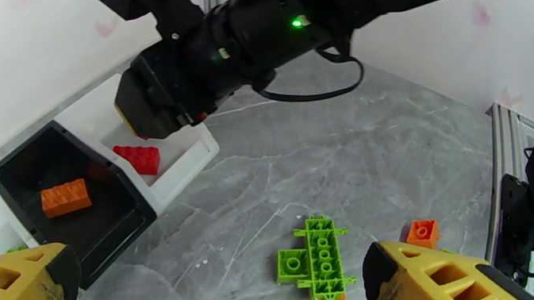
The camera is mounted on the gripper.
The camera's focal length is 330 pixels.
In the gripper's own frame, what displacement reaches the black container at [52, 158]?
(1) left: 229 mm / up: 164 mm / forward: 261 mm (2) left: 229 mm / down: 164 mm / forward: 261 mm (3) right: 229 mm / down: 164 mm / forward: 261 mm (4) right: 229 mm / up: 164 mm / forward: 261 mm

(2)

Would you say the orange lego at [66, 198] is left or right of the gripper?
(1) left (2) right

(1)

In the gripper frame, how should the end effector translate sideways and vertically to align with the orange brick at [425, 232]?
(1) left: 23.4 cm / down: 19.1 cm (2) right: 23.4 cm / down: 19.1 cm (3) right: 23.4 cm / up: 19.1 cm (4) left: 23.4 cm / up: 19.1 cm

(2)

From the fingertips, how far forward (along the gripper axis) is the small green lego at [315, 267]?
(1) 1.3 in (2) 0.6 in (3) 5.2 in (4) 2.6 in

(3)

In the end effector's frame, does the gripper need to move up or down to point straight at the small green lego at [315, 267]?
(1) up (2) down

(2)

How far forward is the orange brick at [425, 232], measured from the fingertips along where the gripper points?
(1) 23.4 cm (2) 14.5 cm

(2)

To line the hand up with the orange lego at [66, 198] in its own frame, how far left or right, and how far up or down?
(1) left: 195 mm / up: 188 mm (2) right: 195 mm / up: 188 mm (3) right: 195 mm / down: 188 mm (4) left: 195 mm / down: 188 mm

(4)

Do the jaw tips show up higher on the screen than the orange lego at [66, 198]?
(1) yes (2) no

(2)

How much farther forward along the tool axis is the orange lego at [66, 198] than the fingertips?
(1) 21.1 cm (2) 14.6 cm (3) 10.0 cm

(1)

